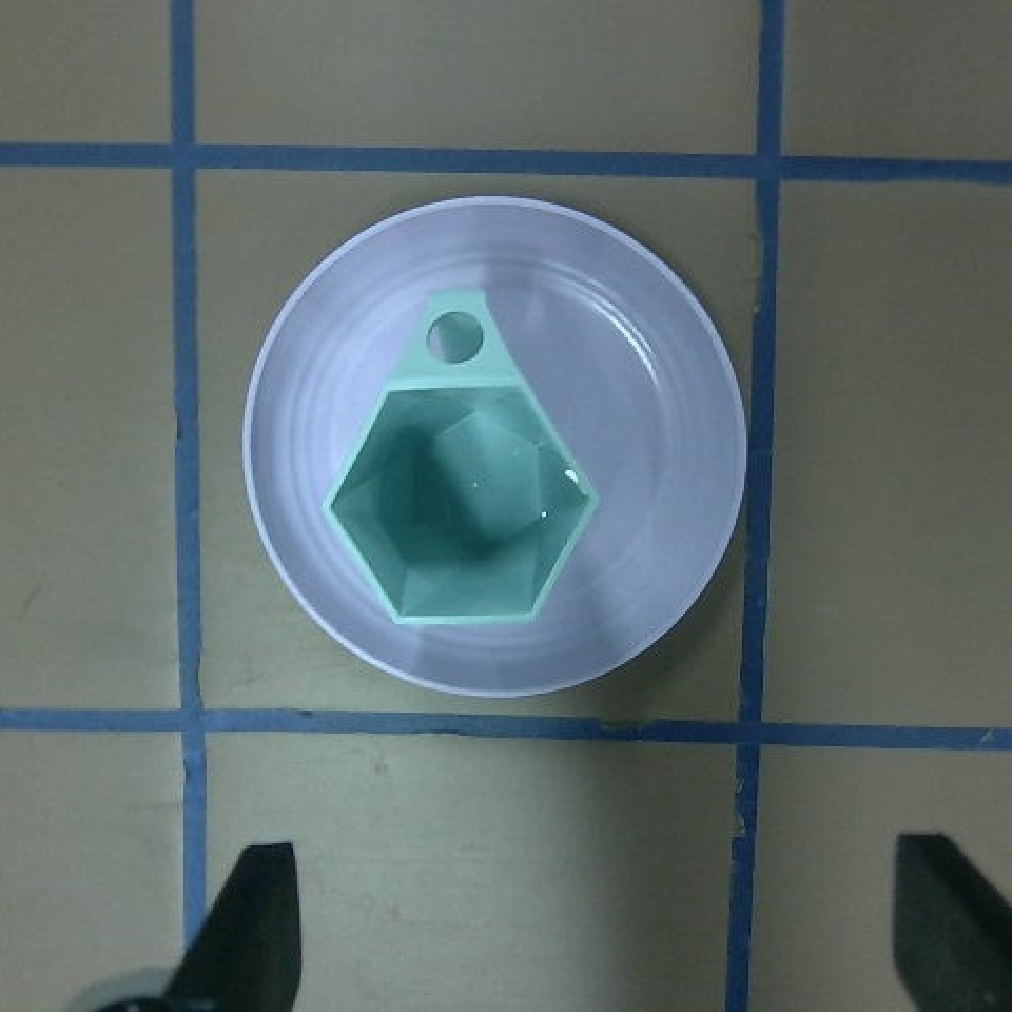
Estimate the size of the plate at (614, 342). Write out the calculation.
Physical size ~ 20.3 cm
Opposite edges: (243, 445), (745, 445)
Size in pixels = 745 - 243 = 502 px
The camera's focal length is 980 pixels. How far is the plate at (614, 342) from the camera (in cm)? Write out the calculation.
Distance from the camera = focal length * physical size / size in pixels = 980 * 20.3 / 502 = 39.6 cm
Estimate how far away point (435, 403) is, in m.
0.351
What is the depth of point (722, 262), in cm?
40.8
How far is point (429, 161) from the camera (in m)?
0.406
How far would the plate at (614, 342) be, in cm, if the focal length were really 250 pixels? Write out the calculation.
Distance from the camera = focal length * physical size / size in pixels = 250 * 20.3 / 502 = 10.1 cm
